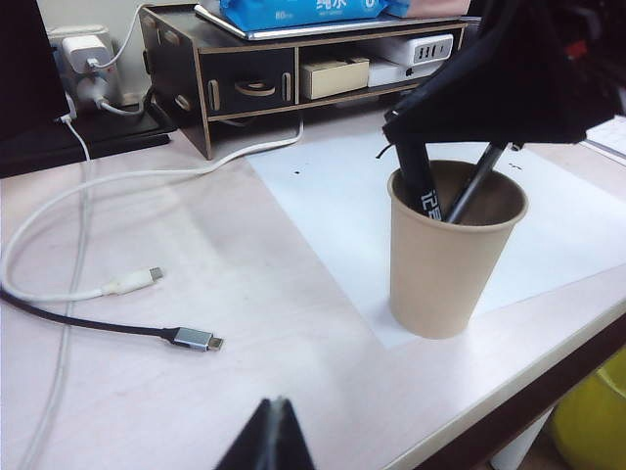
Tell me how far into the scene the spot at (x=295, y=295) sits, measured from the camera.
Somewhere near 31.0 centimetres.
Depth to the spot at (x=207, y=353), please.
26.7 centimetres or so.
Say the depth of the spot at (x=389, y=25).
50.7 centimetres from the camera.
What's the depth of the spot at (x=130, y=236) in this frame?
Approximately 36.0 centimetres.
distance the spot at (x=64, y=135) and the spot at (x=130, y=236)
I get 22.8 centimetres.
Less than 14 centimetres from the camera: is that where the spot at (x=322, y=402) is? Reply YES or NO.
NO.
